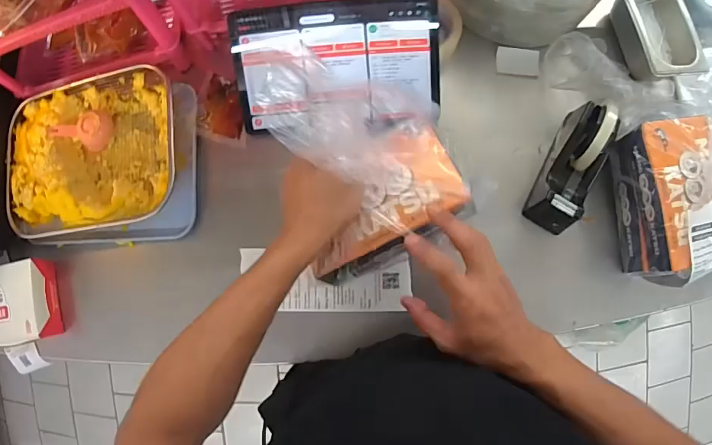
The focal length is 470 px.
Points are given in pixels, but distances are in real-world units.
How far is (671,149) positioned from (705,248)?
4.73 inches

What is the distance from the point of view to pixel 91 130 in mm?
558

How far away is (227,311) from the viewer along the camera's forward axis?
38.8 cm

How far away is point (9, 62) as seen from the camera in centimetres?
60.7

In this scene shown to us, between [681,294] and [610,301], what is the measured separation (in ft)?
0.365

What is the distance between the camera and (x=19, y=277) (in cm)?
54.3

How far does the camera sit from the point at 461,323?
393mm

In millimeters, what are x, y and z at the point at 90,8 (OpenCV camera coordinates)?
(-314, -246, 447)

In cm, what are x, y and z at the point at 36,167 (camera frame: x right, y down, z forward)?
(-45.4, -7.1, 55.2)

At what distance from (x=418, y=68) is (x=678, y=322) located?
4.572 feet

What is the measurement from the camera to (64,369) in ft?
4.781

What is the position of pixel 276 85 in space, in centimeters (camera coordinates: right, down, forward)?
(-7.2, -12.5, 41.2)

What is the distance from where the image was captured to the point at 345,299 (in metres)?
0.572

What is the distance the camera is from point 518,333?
383 mm

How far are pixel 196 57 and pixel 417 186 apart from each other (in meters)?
0.381

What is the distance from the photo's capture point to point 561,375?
14.64 inches
